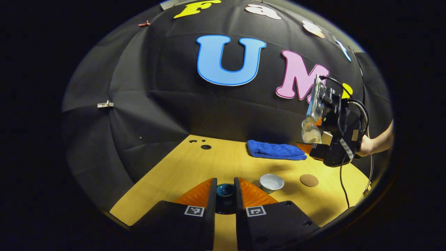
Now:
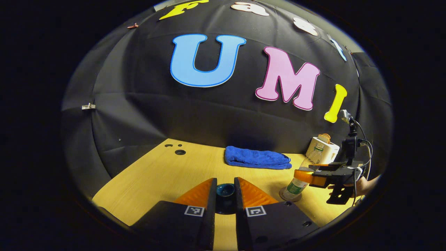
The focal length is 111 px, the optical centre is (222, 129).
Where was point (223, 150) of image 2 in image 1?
[244, 144]
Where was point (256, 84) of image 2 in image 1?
[276, 83]
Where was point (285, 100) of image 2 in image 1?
[301, 98]
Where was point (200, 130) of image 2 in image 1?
[225, 126]
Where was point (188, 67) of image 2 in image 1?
[215, 67]
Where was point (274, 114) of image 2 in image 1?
[291, 110]
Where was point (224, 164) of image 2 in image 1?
[249, 156]
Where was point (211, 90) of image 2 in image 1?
[236, 88]
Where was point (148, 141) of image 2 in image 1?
[170, 138]
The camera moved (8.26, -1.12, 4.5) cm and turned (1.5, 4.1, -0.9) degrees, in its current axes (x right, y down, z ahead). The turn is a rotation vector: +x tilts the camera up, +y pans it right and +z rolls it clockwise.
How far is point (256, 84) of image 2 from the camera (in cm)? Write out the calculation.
Same point in image 1: (276, 83)
Lens distortion: too large to triangulate
Estimated depth ≈ 43.3 cm
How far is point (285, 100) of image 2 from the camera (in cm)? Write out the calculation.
Same point in image 1: (301, 98)
Lens distortion: too large to triangulate
Estimated depth ≈ 45.1 cm
